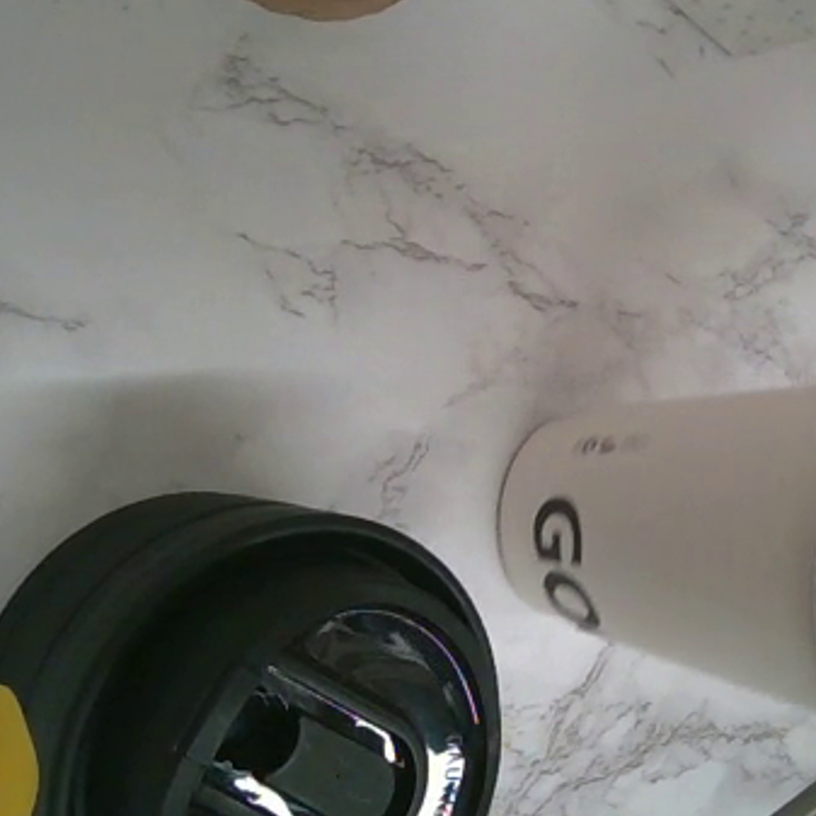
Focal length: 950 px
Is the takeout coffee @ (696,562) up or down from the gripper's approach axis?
It's down in the gripper's frame.
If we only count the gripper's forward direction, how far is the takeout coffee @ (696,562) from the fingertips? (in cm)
Close to 10.7 cm.
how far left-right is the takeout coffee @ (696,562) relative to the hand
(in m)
I'd say 0.042 m right.
